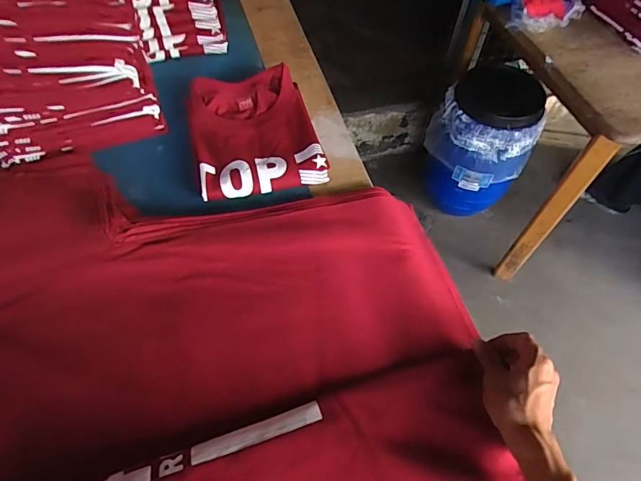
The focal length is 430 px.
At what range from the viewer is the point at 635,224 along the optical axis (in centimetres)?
165.9

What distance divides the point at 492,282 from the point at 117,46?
134.0 cm

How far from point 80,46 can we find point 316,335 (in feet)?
1.595

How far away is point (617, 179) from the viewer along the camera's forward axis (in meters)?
1.559

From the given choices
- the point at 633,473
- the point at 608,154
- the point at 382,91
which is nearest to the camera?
the point at 608,154

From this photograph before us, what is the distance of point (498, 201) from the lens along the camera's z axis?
1.633 metres

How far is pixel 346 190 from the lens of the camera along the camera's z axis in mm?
639

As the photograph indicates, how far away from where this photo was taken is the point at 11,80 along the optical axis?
53.8 cm

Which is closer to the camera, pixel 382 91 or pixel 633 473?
pixel 633 473

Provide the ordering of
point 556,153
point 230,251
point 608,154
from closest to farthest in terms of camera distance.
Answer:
point 230,251, point 608,154, point 556,153

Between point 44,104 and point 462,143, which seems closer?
point 44,104

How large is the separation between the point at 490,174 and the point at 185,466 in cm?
129.8

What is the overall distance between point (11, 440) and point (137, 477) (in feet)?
0.487

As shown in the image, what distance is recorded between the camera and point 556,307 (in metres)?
1.480

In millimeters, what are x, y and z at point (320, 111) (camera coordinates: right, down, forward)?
(-1, -221, 734)

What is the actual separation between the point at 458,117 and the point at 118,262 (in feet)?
3.682

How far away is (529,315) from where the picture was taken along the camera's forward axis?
1.463 meters

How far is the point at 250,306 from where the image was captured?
49.6cm

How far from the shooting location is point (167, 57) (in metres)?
0.787

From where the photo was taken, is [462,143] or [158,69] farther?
[462,143]

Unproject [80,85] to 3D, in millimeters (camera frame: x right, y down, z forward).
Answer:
(-332, -215, 595)

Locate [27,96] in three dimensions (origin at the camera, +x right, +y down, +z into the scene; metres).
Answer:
(-0.385, -0.189, 0.564)

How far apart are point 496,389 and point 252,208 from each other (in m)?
0.380
